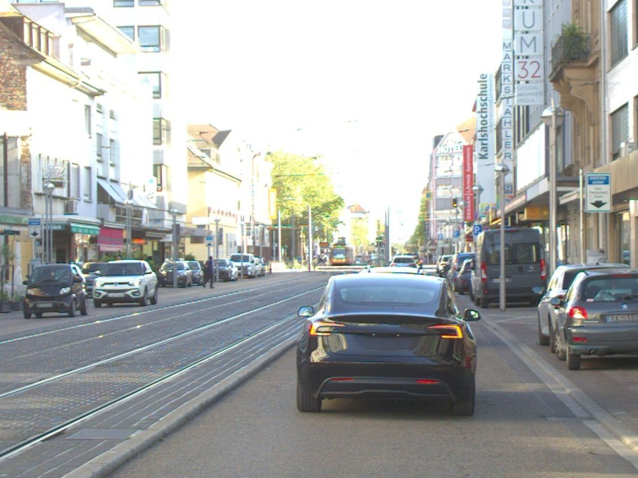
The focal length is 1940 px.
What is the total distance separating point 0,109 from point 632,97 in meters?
29.9

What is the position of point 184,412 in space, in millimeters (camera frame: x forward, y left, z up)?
(19475, 1354, -1731)

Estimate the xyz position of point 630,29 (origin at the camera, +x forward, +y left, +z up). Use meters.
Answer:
(60.34, -9.60, 6.44)

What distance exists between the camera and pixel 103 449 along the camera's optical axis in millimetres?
15598

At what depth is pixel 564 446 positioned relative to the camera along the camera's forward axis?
1726 centimetres

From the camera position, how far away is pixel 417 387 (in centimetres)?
1872

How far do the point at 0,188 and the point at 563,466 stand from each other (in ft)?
208

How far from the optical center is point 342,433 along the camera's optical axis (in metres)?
18.2

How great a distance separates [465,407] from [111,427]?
139 inches

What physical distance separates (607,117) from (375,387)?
155 ft

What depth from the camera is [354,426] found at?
18.9m

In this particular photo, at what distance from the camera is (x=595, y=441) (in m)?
17.9

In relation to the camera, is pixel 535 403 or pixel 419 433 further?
pixel 535 403

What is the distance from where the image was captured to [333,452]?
16.3 metres

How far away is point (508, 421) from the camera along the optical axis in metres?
20.1

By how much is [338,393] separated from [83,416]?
2.52 meters

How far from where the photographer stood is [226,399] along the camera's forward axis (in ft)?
69.7

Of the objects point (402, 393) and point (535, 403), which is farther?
point (535, 403)

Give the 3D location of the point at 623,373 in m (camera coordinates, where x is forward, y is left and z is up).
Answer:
(27.50, -4.29, -1.89)

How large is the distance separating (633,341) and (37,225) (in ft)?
168
